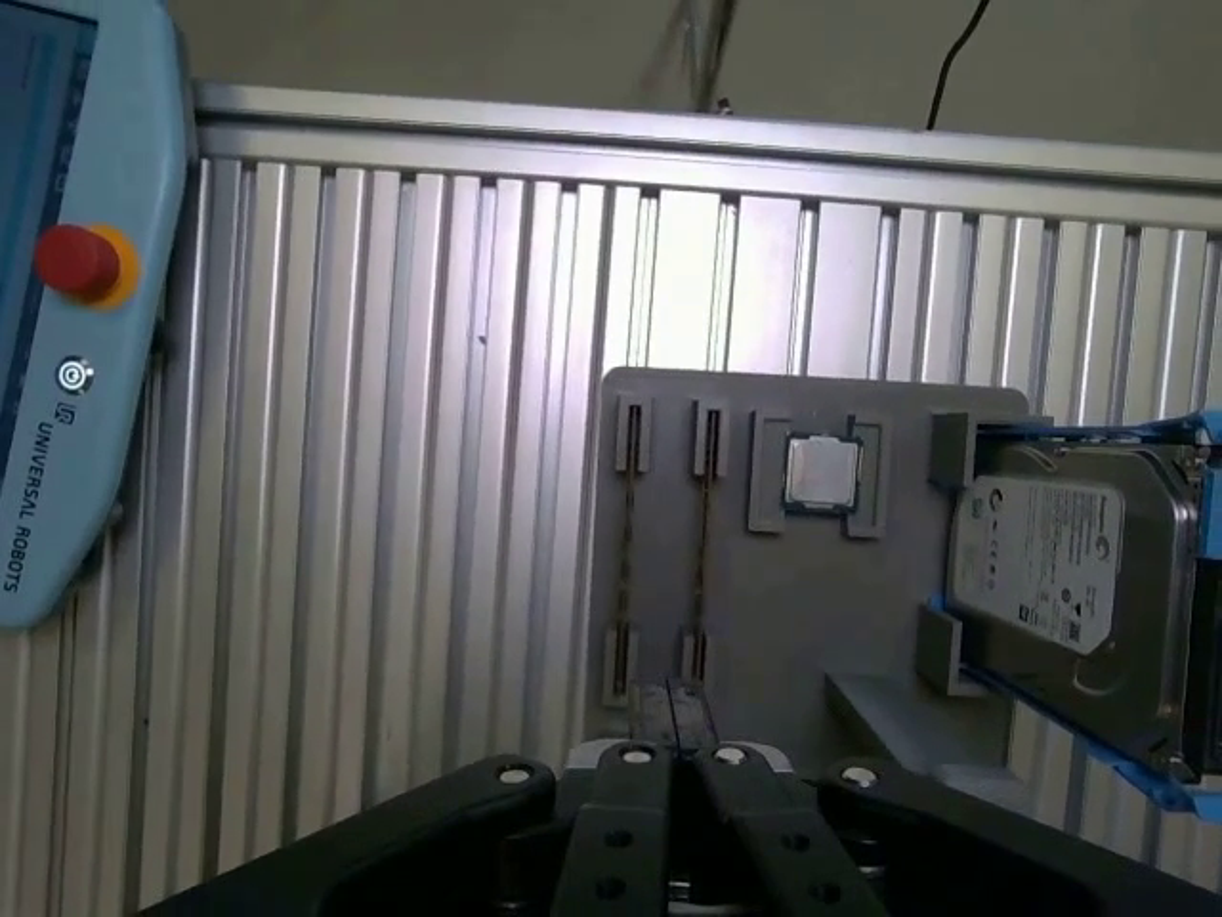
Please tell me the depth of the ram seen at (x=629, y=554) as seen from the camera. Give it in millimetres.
The camera is 365 millimetres from the ram seen at (x=629, y=554).
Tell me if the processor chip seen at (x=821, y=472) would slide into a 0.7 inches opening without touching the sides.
No.
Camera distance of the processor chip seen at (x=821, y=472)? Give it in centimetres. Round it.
Around 35 centimetres.
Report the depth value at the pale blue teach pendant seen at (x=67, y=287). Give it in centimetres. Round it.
31 centimetres from the camera.
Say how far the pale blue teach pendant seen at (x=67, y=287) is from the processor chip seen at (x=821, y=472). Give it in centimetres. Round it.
~34 centimetres
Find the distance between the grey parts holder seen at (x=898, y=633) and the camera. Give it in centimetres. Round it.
Looks like 37 centimetres.
